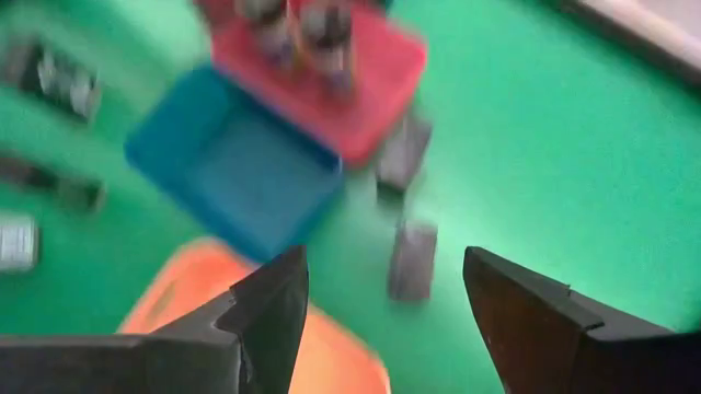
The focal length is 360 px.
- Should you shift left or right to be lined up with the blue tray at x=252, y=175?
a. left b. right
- a
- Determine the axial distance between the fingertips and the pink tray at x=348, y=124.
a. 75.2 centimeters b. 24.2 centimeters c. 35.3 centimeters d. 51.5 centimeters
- b
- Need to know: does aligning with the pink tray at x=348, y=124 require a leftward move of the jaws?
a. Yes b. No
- a
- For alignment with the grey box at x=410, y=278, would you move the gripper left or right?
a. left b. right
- b
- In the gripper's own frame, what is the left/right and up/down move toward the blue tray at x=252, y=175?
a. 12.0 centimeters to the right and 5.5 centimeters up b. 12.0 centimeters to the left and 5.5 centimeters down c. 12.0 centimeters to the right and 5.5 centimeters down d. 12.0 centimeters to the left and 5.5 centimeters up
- b
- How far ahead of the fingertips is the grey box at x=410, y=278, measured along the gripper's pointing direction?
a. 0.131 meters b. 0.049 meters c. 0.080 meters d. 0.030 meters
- a
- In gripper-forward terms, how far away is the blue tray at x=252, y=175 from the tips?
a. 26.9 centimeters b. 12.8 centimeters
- a
